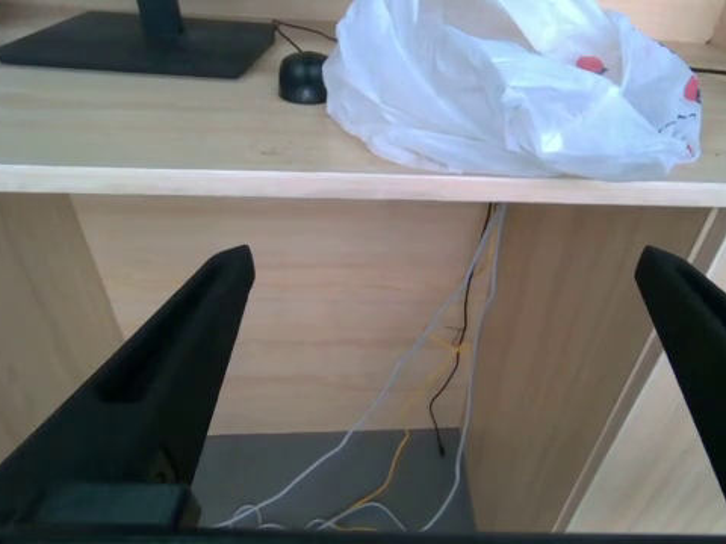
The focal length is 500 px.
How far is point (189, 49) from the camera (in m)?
0.48
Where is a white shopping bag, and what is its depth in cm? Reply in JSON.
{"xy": [508, 88], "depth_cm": 28.5}
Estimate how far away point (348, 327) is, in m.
0.96
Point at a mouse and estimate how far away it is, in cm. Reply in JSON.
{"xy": [300, 73], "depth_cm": 42.0}
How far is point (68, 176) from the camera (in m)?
0.31
